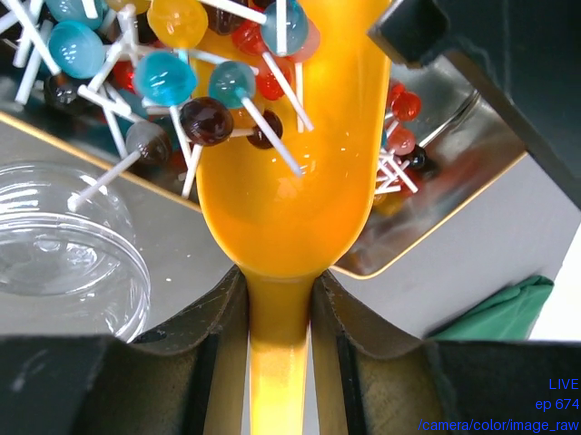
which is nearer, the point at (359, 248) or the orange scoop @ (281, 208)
the orange scoop @ (281, 208)

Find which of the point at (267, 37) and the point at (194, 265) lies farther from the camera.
the point at (194, 265)

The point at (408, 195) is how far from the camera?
204 mm

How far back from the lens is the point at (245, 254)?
119 mm

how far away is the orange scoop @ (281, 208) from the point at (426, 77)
131 mm

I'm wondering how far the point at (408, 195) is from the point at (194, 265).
141 mm

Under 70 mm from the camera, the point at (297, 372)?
no

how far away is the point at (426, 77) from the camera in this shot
195 mm

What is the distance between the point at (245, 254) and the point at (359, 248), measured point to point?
95 mm

